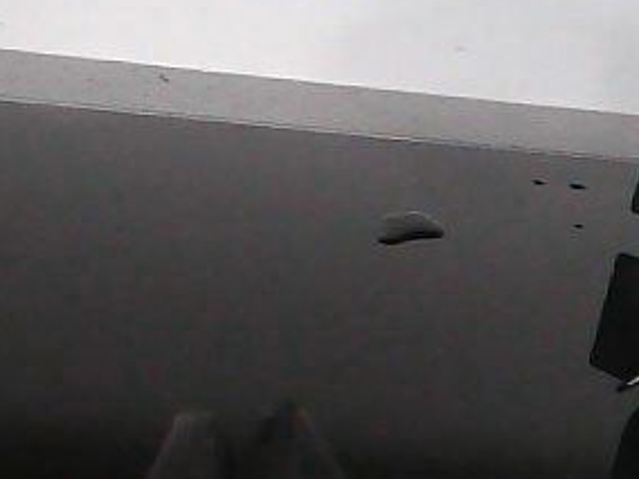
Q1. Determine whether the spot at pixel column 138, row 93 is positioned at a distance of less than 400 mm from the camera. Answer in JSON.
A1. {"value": false}

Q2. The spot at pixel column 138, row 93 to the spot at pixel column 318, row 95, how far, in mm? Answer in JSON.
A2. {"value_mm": 94}

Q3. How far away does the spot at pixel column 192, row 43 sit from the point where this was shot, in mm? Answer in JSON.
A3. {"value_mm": 552}

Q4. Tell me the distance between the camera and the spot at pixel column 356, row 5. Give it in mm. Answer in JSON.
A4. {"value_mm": 559}

